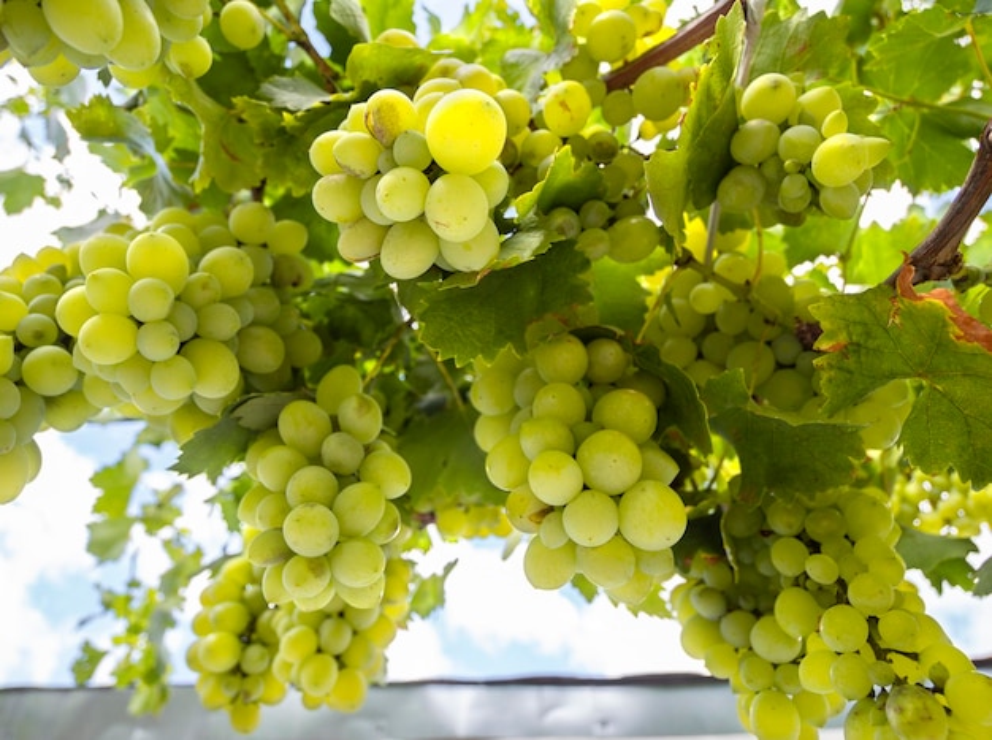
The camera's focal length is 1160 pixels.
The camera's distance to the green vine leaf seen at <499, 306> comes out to 15.3 inches.
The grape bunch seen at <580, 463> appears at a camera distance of 14.3 inches.
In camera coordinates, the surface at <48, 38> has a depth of 12.9 inches.
